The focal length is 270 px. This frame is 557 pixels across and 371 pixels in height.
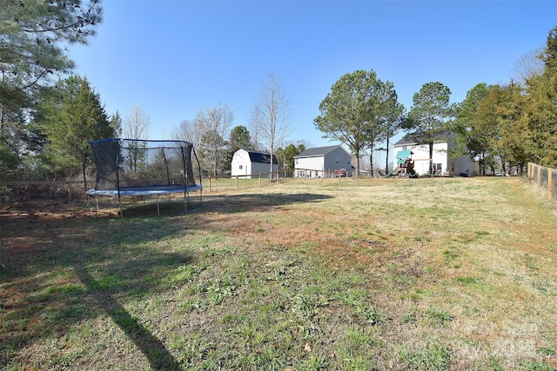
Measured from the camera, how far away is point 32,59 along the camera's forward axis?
16.0ft

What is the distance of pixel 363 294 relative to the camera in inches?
109

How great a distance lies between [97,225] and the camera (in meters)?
6.20

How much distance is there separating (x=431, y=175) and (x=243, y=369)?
27.1 meters

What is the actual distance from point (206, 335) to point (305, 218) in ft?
15.1

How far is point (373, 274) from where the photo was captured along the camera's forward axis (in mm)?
3252

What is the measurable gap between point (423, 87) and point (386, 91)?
4.73 metres

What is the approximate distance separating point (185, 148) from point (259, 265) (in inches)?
262

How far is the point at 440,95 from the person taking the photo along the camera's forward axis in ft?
80.5

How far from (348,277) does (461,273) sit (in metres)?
1.41

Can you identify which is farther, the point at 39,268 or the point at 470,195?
the point at 470,195

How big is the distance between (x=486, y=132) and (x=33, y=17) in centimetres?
3035

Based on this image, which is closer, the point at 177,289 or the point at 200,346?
the point at 200,346

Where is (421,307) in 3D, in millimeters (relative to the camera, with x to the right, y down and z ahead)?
(1349, 1148, 2537)

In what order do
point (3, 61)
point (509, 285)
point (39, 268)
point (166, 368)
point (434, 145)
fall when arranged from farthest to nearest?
point (434, 145) → point (3, 61) → point (39, 268) → point (509, 285) → point (166, 368)

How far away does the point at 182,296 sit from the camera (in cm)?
274

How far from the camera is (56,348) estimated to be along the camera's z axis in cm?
200

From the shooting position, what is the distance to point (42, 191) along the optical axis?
10461 millimetres

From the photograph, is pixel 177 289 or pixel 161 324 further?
pixel 177 289

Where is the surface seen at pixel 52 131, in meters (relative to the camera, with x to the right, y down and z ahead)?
(-11.76, -2.81, 14.02)

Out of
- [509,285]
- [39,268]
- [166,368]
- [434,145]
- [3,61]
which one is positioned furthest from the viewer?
[434,145]

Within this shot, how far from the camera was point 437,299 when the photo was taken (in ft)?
8.80

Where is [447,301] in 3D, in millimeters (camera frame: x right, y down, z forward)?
(1665, 1138, 2648)
